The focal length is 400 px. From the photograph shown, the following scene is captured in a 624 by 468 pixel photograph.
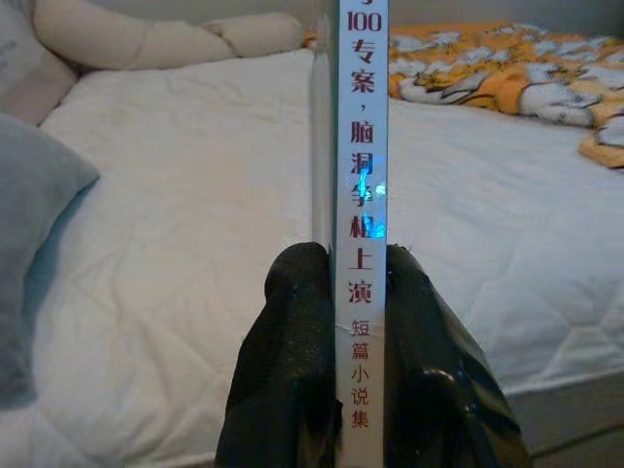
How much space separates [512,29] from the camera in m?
1.35

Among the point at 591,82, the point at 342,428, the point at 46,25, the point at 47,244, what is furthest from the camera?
the point at 46,25

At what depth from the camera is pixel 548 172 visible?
0.59 metres

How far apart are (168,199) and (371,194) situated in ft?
1.73

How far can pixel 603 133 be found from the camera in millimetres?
614

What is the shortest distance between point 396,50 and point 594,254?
0.92 meters

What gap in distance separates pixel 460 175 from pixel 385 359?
0.57 metres

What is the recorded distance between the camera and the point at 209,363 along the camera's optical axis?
363 mm

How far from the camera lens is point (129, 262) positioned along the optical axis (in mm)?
443

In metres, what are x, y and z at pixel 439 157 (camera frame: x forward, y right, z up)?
(0.642, 0.201, 0.128)

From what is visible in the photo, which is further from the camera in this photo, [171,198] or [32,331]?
[171,198]

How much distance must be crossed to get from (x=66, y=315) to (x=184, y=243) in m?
0.14

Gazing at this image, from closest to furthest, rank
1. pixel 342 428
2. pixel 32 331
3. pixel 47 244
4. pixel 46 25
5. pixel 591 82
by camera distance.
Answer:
1. pixel 342 428
2. pixel 32 331
3. pixel 47 244
4. pixel 591 82
5. pixel 46 25

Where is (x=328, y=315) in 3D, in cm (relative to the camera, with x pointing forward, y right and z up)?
(6.9, 0.2, -1.4)

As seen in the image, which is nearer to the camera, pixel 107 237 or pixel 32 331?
pixel 32 331

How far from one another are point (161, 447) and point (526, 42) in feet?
4.34

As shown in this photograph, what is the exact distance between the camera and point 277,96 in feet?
2.95

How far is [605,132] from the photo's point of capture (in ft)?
2.02

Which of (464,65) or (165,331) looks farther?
(464,65)

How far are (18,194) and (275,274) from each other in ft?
1.51

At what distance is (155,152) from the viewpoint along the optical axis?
0.68 meters

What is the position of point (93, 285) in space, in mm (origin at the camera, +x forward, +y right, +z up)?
(418, -234, -51)

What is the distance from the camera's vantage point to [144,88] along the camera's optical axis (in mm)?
968
